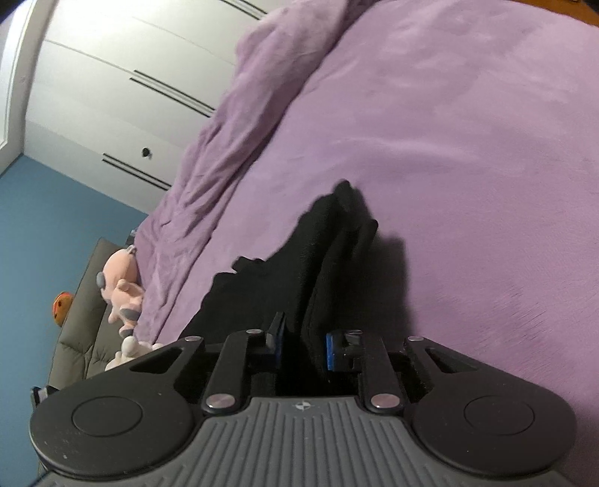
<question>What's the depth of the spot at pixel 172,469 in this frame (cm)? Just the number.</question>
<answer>3.3</answer>
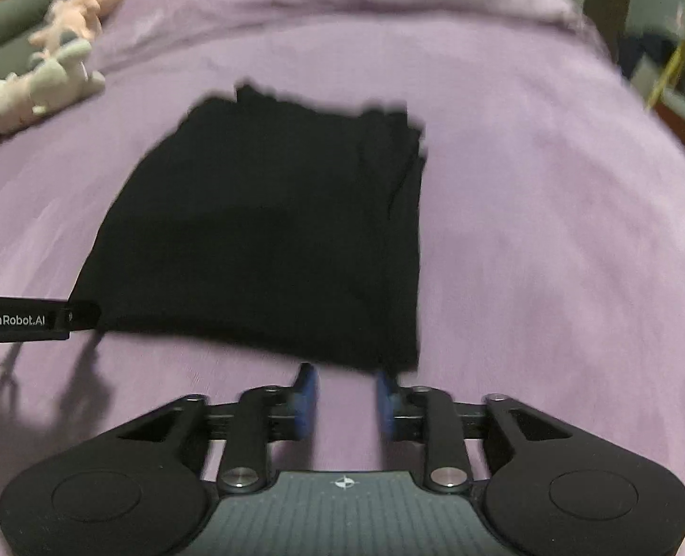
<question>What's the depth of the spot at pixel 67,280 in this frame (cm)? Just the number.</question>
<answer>21.5</answer>
